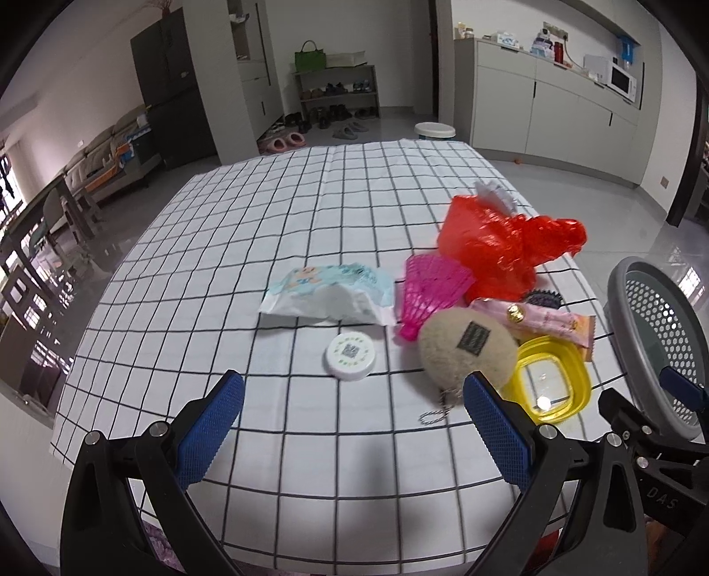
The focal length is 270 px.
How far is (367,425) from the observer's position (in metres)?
0.176

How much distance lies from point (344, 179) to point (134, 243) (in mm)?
1763

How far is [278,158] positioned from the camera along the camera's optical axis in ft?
1.728

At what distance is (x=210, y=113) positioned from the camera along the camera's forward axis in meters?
1.466

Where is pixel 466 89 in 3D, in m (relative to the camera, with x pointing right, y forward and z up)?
(0.684, 1.202, 1.273)

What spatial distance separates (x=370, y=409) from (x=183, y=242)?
367 millimetres

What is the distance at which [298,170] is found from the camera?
0.464m

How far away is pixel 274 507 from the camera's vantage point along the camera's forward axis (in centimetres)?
13.5

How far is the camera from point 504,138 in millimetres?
1341

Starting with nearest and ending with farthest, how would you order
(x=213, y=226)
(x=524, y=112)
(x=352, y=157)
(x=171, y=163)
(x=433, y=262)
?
1. (x=433, y=262)
2. (x=213, y=226)
3. (x=352, y=157)
4. (x=524, y=112)
5. (x=171, y=163)

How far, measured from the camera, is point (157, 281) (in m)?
0.304

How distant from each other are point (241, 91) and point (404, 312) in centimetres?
205.0

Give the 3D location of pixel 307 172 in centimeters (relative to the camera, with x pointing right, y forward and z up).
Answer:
(-8.7, 45.4, 22.7)

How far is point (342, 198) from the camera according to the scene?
0.375 m

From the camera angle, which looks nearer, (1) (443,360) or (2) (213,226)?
(1) (443,360)

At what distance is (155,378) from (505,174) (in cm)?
179.2

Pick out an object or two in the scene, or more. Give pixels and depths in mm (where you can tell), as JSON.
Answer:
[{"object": "grey basket", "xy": [656, 337]}, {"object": "beige plush ball", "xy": [467, 350], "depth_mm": 162}, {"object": "pale wet-wipe pack", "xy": [329, 295], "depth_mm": 213}, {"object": "checked tablecloth", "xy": [274, 231], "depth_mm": 337}, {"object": "red plastic bag", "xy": [500, 242], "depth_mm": 195}, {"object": "pink shuttlecock", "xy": [430, 293], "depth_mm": 211}]

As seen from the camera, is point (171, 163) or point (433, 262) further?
point (171, 163)
